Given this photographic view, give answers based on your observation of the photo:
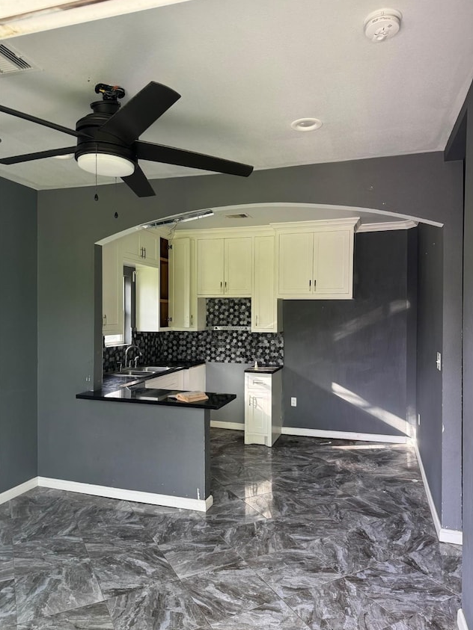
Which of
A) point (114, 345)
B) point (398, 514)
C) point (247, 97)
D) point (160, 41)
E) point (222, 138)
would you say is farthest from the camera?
point (114, 345)

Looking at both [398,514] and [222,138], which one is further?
[398,514]

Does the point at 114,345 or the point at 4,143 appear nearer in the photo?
the point at 4,143

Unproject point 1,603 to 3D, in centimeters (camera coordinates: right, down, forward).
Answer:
(-122, 149, 226)

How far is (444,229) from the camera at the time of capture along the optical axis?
2821mm

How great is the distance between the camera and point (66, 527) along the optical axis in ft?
10.0

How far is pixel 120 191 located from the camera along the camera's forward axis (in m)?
3.56

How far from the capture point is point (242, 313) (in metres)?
5.87

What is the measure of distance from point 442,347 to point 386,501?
147 cm

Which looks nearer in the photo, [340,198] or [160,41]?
[160,41]

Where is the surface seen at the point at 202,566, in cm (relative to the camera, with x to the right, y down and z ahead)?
(-20, 151, 261)

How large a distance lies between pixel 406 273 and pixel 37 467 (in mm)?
4335

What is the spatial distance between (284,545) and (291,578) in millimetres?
369

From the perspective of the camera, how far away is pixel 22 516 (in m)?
3.23

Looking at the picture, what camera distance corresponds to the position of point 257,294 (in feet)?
17.7

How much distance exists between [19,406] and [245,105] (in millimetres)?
2937

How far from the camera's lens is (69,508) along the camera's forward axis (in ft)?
11.1

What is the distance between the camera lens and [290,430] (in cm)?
560

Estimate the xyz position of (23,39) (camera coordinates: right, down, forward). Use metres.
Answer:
(-0.84, -1.09, 1.73)

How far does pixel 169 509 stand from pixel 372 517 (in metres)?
1.54

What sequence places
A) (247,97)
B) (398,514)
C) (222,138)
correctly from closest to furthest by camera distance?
1. (247,97)
2. (222,138)
3. (398,514)

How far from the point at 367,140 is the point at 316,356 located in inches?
127

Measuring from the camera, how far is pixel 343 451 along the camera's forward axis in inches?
192
